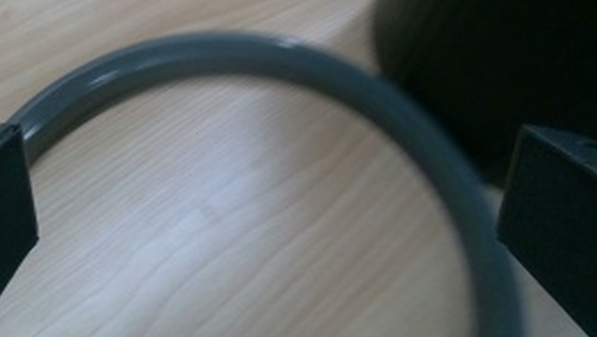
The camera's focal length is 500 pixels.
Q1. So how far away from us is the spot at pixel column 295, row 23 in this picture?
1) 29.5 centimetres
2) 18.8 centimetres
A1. 1

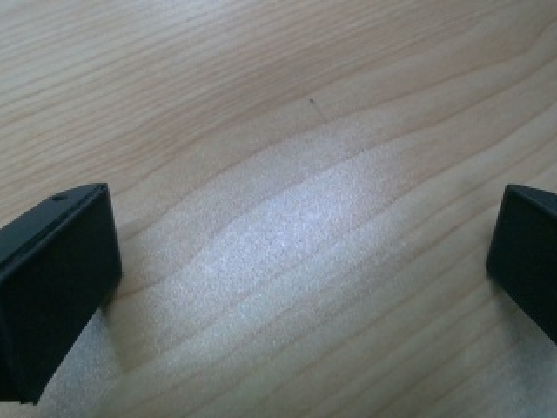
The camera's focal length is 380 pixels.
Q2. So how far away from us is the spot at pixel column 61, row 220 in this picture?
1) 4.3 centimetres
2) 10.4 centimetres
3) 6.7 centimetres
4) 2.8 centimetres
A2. 3

